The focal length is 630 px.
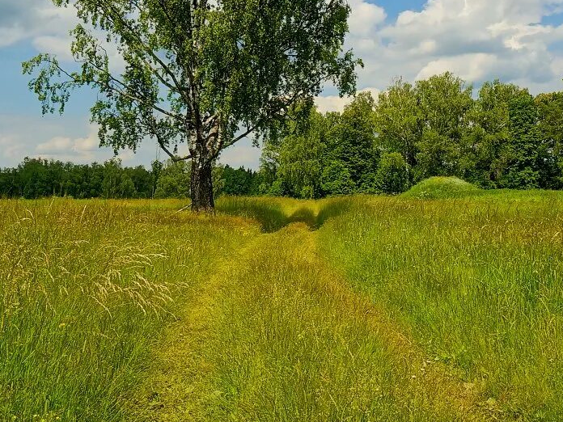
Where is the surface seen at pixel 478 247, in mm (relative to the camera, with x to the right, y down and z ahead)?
(3569, 619, 11137)

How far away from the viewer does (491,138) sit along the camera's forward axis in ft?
254

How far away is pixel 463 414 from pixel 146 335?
376 cm

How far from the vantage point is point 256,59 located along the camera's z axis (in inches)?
998

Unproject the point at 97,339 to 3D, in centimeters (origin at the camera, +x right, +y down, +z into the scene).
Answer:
(-182, 125, 662)

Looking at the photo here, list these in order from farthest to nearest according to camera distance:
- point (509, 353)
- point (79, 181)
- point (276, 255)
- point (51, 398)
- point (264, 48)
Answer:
point (79, 181) → point (264, 48) → point (276, 255) → point (509, 353) → point (51, 398)

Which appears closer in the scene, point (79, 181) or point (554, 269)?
point (554, 269)

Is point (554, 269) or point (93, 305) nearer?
point (93, 305)

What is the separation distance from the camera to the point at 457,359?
718 cm

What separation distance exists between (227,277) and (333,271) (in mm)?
2365

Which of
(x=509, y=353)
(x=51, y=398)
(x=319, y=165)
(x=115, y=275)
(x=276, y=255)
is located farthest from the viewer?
(x=319, y=165)

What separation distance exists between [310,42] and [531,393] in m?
23.0

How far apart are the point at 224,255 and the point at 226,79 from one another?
1076cm

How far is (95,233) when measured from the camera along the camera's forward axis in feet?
38.0

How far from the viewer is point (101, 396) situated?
5631 mm

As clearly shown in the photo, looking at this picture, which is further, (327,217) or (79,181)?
(79,181)

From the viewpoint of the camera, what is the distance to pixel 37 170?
49.9 meters

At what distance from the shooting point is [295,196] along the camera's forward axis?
263 ft

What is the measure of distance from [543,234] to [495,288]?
3.79 metres

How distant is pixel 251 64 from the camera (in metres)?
24.9

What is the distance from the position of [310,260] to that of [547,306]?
287 inches

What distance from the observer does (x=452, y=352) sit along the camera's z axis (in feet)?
24.2

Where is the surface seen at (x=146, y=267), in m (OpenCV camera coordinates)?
(-2.08, 0.84, 10.22)
